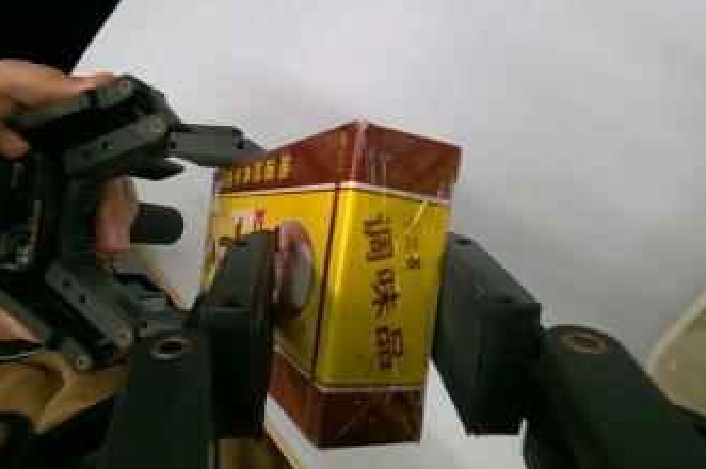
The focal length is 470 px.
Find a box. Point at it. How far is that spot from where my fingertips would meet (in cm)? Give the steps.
Where the fingertips would meet: at (344, 262), depth ≈ 11.2 cm
Box: at (348, 190), depth ≈ 9.3 cm
Forward = object depth - fingertip depth = 9.3 - 11.2 = -1.9 cm
Right of the fingertips ≈ -0.1 cm
Down from the fingertips ≈ -1.5 cm
Straight-line distance = sqrt(forward^2 + right^2 + down^2) = sqrt((-1.9)^2 + (-0.1)^2 + (-1.5)^2) = 2.4 cm
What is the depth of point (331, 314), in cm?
9.3
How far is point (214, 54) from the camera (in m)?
0.40
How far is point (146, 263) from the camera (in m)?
0.39
